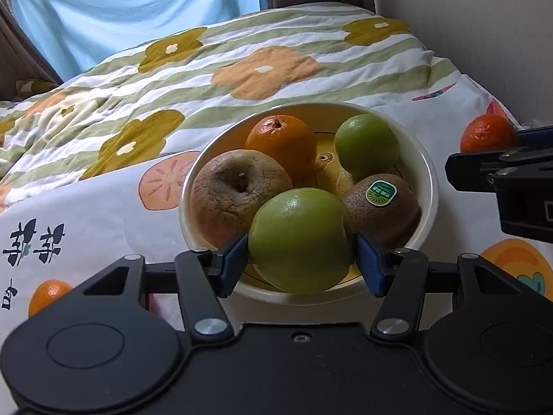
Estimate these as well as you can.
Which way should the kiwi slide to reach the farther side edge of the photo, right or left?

left

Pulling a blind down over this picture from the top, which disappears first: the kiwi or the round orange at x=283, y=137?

the round orange

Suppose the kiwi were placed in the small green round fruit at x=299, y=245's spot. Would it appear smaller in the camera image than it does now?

no

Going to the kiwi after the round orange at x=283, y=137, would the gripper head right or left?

right

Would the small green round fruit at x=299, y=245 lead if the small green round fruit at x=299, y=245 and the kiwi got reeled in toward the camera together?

yes

